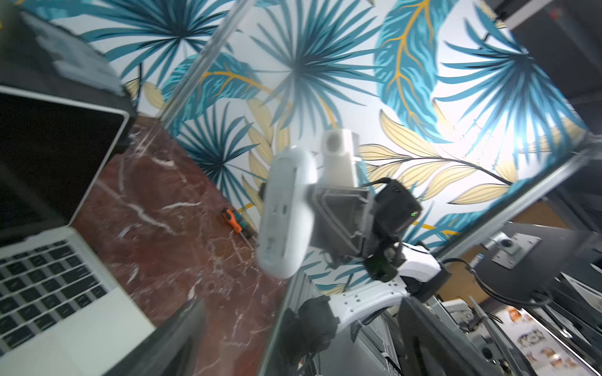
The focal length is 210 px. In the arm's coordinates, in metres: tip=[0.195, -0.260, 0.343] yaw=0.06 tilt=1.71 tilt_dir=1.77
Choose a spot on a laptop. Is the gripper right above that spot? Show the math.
Laptop: at (74, 324)
Where the gripper would land: below the image
Error right in the image ≈ -0.100 m
Error up in the image ≈ 0.133 m
Image right, in the arm's axes = (cos(yaw), sin(yaw)) = (cos(0.06), sin(0.06)) = (0.998, 0.060)
Image up, in the arm's axes = (-sin(yaw), cos(yaw)) = (-0.060, 0.998)
Move = error right × image right + error up × image up = -0.100 × (0.998, 0.060) + 0.133 × (-0.060, 0.998) = (-0.108, 0.127) m
Target = tip + move = (0.195, -0.260) + (-0.108, 0.127) = (0.087, -0.133) m
Length of the move = √((-0.108)² + 0.127²) = 0.167 m
Lined up (within 0.02 m)? 0.167 ≥ 0.02, so no
